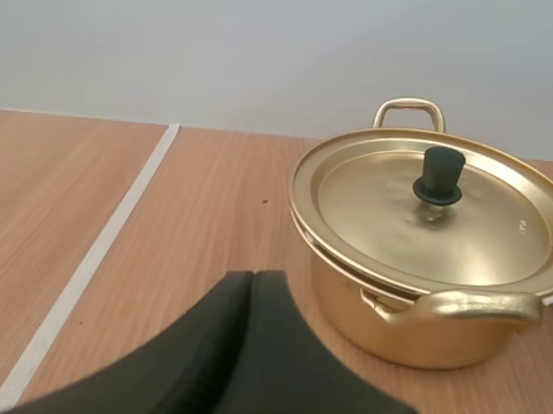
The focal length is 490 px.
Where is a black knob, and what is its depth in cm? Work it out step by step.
Position in the image: (438, 174)
Edges: (435, 205), (442, 147)
Apparent span = √((442 − 435)² + (205 − 147)²) = 58 px
True span ≈ 3.4 cm
Distance from the camera = focal length × true span / apparent span = 490 × 3.4 / 58 = 28.7 cm
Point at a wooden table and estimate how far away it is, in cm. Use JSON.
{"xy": [18, 198], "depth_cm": 37.1}
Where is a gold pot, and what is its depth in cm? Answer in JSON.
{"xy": [438, 316], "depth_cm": 19.5}
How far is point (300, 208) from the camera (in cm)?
26.3
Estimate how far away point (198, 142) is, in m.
0.468
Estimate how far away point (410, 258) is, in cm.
24.0
